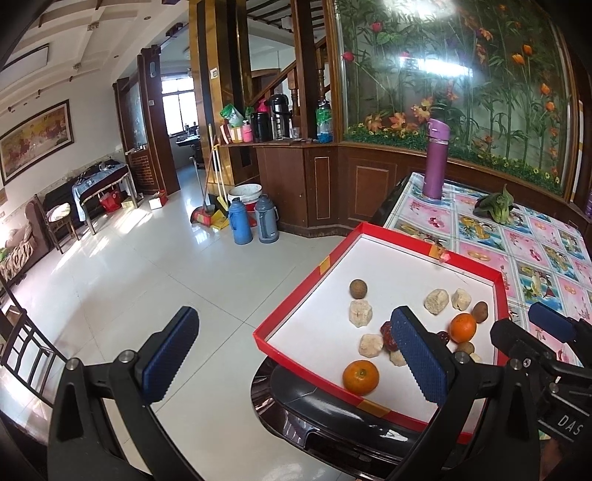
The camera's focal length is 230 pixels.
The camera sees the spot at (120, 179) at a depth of 2.48 m.
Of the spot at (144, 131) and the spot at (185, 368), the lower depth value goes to the spot at (185, 368).
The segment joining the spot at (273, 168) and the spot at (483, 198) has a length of 1.43 m.
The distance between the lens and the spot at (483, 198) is 0.42 m.
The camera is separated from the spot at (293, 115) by 1.61 m.
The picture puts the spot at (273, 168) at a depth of 1.63 m.
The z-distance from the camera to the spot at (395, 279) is 0.29 m.
